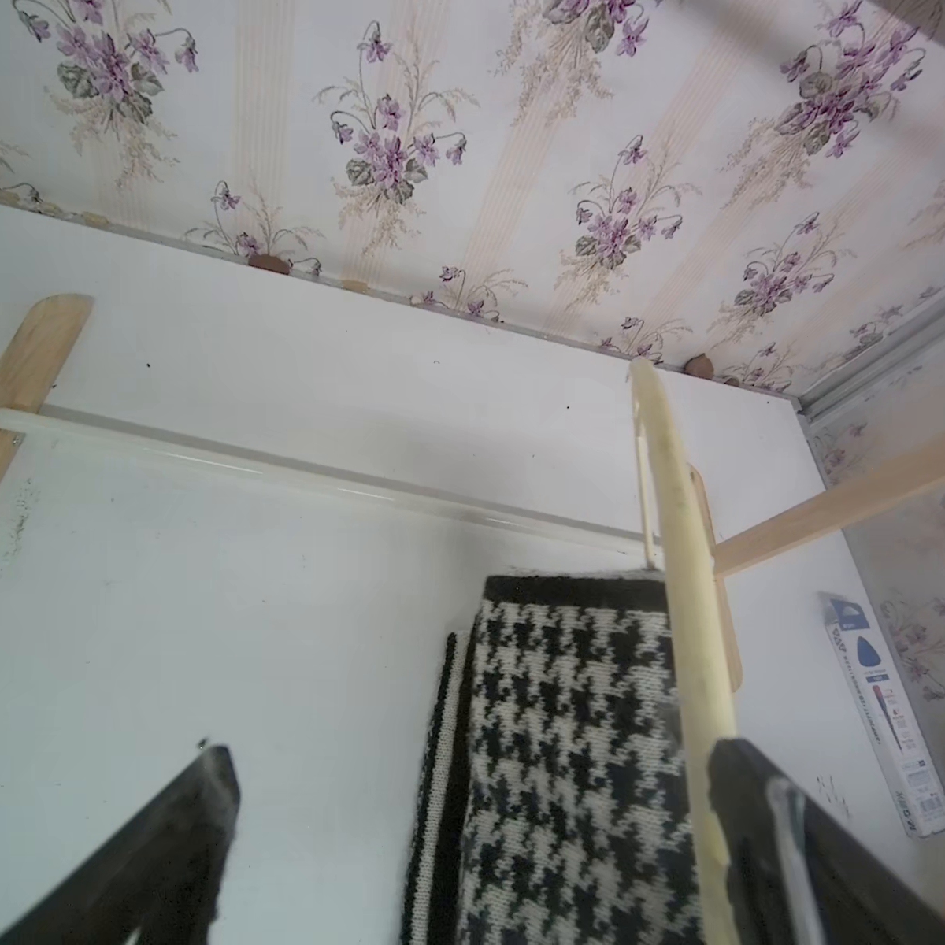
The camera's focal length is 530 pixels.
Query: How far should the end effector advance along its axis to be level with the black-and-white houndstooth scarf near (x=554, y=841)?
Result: 8.4 centimeters
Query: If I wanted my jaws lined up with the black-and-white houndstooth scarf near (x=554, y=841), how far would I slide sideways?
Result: 3.5 centimeters to the right
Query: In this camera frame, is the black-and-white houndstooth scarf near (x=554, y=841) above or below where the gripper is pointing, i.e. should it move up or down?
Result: Down
